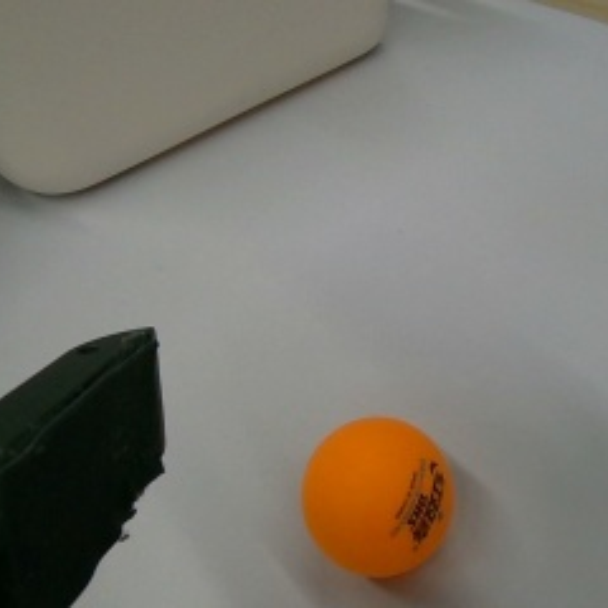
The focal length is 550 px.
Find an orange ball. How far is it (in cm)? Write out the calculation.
Position in the image: (376, 477)
Opposite edges: (377, 419), (377, 576)
Apparent span = 576 - 419 = 157 px
Real span ≈ 3.7 cm
Distance = focal length × real span / apparent span = 550 × 3.7 / 157 = 13.0 cm
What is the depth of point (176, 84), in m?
0.265
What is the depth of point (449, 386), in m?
0.186
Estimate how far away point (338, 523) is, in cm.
12.9
